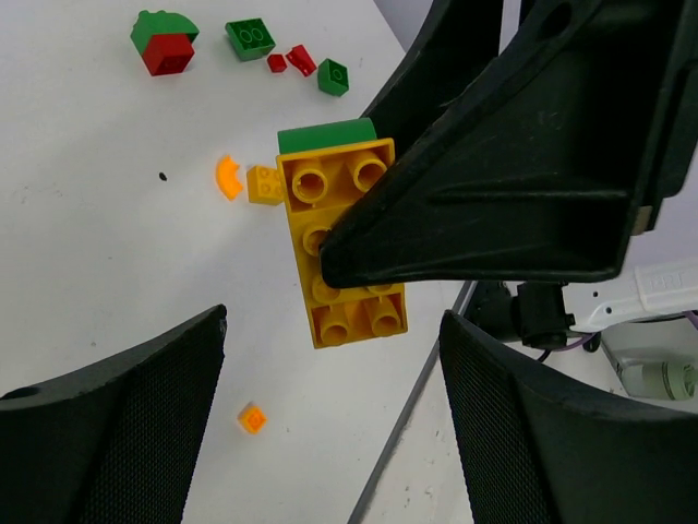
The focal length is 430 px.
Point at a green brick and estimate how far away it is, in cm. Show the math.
Pixel: (327, 135)
Endpoints: (278, 143), (375, 128)
Size in pixels = sqrt((375 - 278)**2 + (143 - 128)**2) = 98 px
Real size ~ 2.8 cm
Depth = focal length * real size / size in pixels = 430 * 2.8 / 98 = 12.3 cm
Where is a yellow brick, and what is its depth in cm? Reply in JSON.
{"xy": [309, 207], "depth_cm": 11.4}
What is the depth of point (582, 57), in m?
0.095
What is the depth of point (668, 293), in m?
0.415
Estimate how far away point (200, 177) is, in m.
0.385
